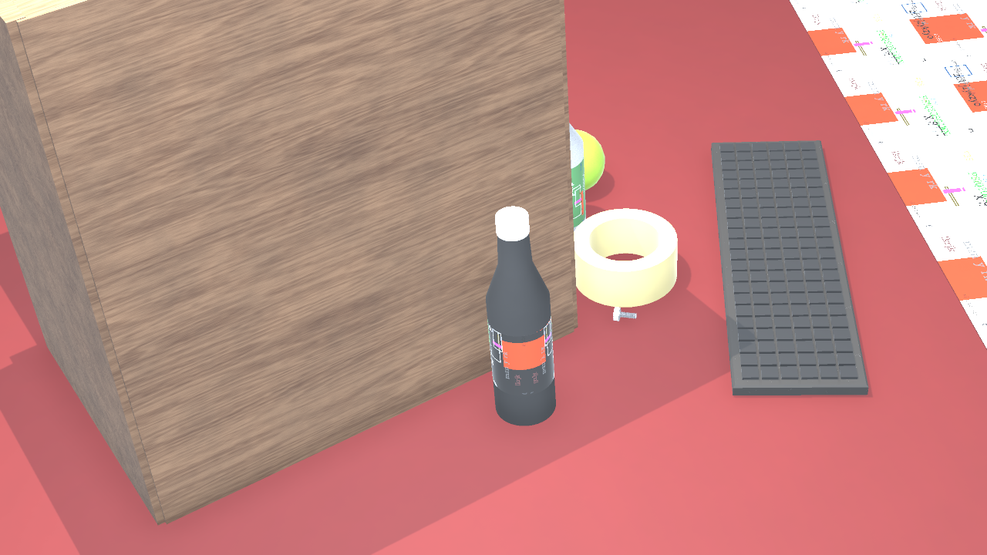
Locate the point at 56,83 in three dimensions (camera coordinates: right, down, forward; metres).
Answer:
(-0.322, -0.143, 1.100)

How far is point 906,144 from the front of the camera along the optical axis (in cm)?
315.5

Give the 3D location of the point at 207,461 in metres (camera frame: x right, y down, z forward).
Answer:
(-0.262, 0.169, 1.372)

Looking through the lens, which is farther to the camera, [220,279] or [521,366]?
[521,366]

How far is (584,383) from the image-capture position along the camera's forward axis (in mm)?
1496

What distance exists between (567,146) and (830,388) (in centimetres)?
34.8

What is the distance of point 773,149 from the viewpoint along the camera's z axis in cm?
177.0

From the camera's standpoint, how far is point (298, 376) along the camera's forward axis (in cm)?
138.0

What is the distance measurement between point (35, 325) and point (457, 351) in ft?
1.60

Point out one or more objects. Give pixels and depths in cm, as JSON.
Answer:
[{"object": "bottle", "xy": [520, 327], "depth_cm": 137.6}, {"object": "bolt", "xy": [623, 314], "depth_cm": 156.3}]

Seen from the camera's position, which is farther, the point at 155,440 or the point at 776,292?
the point at 776,292

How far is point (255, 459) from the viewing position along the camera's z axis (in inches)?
55.27

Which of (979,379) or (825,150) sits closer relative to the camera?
(979,379)

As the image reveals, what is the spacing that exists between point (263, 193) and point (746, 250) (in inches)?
23.63

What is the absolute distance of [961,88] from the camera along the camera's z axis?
3313 mm

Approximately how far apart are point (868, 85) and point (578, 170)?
1.89 m

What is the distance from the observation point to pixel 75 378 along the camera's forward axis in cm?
149.1

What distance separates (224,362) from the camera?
1.32 metres
